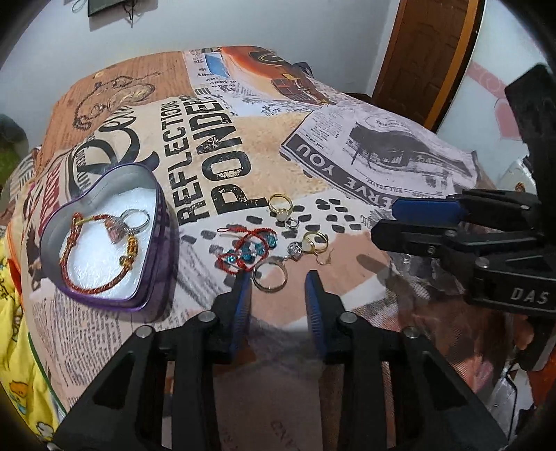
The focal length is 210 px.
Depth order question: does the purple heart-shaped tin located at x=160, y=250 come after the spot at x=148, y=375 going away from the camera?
Yes

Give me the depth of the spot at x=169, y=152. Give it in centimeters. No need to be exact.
17 centimeters

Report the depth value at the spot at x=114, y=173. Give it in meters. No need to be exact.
0.12 meters

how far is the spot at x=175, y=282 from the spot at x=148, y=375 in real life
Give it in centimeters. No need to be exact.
7 centimeters

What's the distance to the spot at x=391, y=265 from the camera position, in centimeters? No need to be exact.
15 centimeters

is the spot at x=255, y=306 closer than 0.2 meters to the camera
Yes

